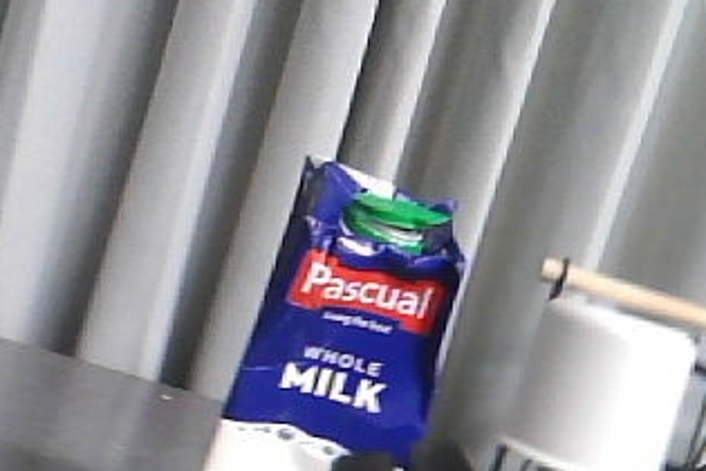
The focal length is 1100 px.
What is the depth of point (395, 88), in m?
0.779
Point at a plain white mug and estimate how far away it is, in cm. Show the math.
Location: (604, 373)
Edge pixels: (525, 370), (676, 421)
Apparent size = sqrt((676 - 525)^2 + (421 - 370)^2) = 159 px
True size ≈ 8.5 cm
Depth = focal length * true size / apparent size = 1100 * 8.5 / 159 = 58.8 cm
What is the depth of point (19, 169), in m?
0.754
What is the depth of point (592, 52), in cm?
80.5
